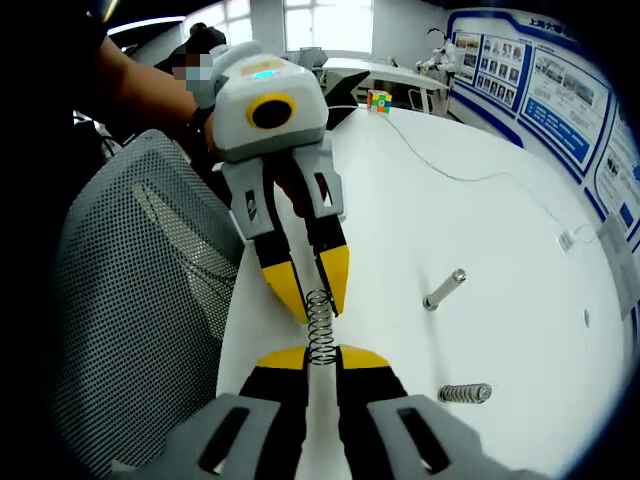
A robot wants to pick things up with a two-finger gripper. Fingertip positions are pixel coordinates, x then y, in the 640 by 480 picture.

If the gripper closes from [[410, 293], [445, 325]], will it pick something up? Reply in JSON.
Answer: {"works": false, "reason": "misses"}

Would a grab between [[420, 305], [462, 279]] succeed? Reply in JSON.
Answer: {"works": true}

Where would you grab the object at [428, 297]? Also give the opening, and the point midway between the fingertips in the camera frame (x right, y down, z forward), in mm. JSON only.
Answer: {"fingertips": [[427, 267], [459, 316]], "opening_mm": 53, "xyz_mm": [103, 38, 158]}

